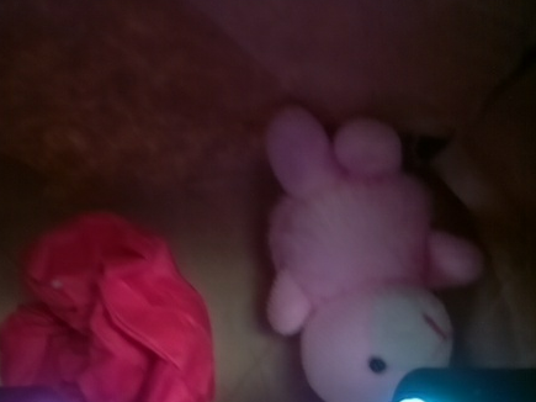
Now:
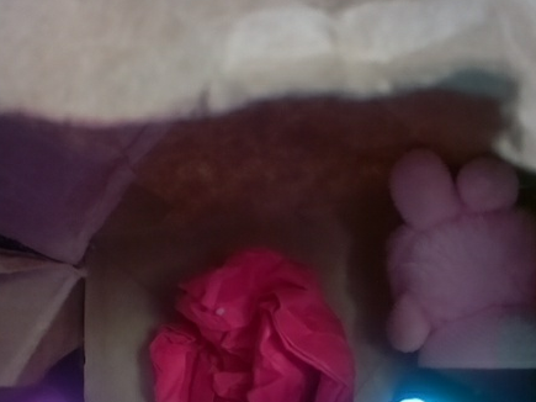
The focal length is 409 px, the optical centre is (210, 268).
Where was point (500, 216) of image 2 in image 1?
[382, 182]
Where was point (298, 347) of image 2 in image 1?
[125, 321]
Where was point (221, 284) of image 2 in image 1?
[52, 253]
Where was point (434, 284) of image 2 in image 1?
[311, 258]
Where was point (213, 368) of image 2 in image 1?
[68, 351]
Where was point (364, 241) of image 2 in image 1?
[256, 218]
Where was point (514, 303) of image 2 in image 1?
[396, 278]
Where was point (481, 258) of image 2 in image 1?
[360, 229]
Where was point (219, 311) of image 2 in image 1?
[55, 284]
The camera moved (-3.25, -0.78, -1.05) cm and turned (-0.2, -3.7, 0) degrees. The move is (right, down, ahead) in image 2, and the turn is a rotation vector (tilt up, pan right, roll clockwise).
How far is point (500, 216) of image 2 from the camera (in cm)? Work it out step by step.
Same point in image 1: (382, 182)
Lens distortion: too large to triangulate
Depth by eye ≈ 11.6 cm
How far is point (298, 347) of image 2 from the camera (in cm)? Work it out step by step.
Same point in image 1: (125, 321)
Lens distortion: small
Corrected for the turn = (125, 321) rotated by (0.2, 3.7, 0) degrees = (152, 319)
Parallax in x = 152 - 298 = -146 px
Pixels from centre = 152 - 210 = -58 px
Depth = (focal length × move right - pixels from centre × move ahead) / parallax = (409 × (-3.25) - (-58) × (-1.05)) / (-146) = (-1329.25 - 60.9) / (-146) = -1390.15 / (-146) = 9.5 cm
